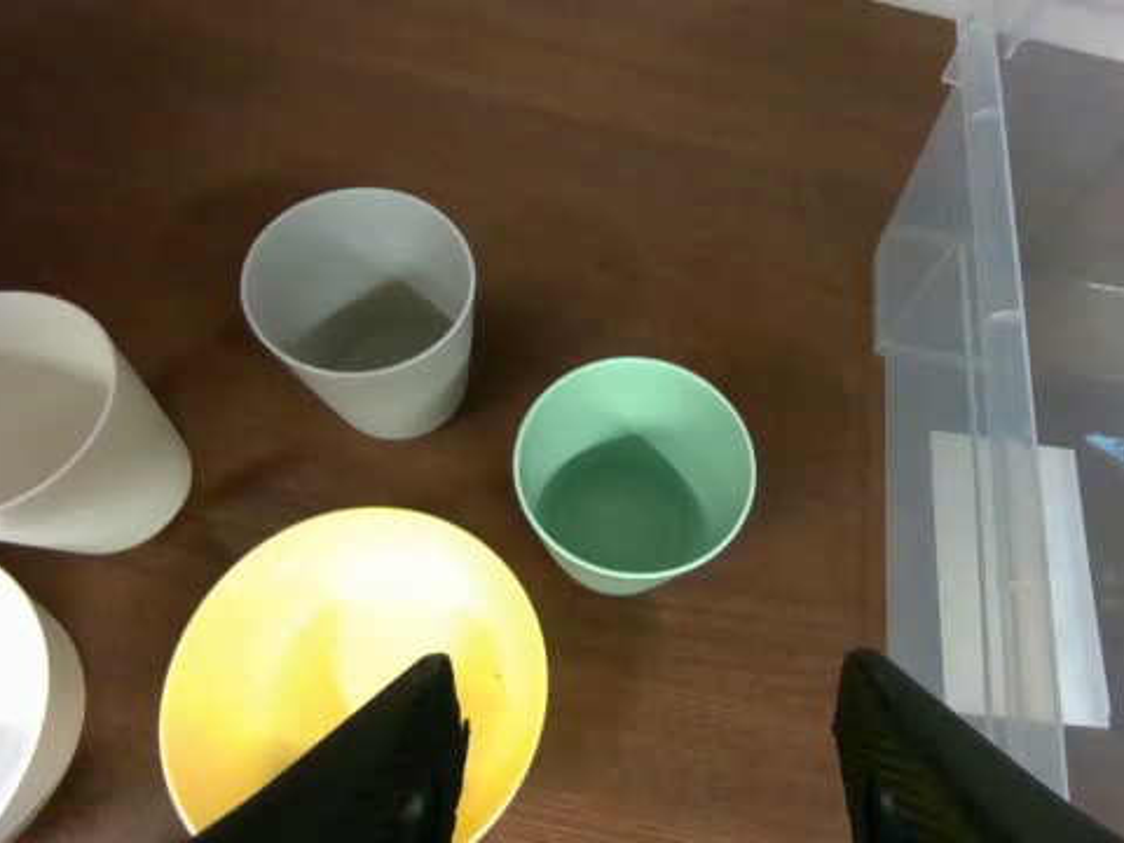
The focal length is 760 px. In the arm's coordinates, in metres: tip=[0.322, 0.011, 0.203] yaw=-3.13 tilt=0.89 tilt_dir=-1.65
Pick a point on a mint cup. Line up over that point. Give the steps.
Mint cup: pixel (633, 443)
Spot straight below the gripper: (588, 745)
Error right in the picture: about 0.012 m
Error up in the picture: about 0.115 m
Picture right, in the arm's axes = (cos(yaw), sin(yaw)) = (cos(-3.13), sin(-3.13)) = (-1.000, -0.012)
Picture up, in the arm's axes = (-sin(yaw), cos(yaw)) = (0.012, -1.000)
Move = error right * picture right + error up * picture up = 0.012 * (-1.000, -0.012) + 0.115 * (0.012, -1.000) = (-0.011, -0.115) m
Goal = tip + move = (0.322, 0.011) + (-0.011, -0.115) = (0.311, -0.104) m
Distance to move = sqrt((-0.011)^2 + (-0.115)^2) = 0.116 m
Already lined up (within 0.02 m)? 0.116 >= 0.02, so no
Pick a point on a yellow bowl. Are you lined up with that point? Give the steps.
Yellow bowl: pixel (371, 586)
Spot straight below the gripper: (588, 745)
Error right in the picture: about -0.086 m
Error up in the picture: about 0.054 m
Picture right, in the arm's axes = (cos(yaw), sin(yaw)) = (cos(-3.13), sin(-3.13)) = (-1.000, -0.012)
Picture up, in the arm's axes = (-sin(yaw), cos(yaw)) = (0.012, -1.000)
Move = error right * picture right + error up * picture up = -0.086 * (-1.000, -0.012) + 0.054 * (0.012, -1.000) = (0.087, -0.053) m
Goal = tip + move = (0.322, 0.011) + (0.087, -0.053) = (0.409, -0.042) m
Distance to move = sqrt(0.087^2 + (-0.053)^2) = 0.102 m
Lined up (within 0.02 m)? 0.102 >= 0.02, so no
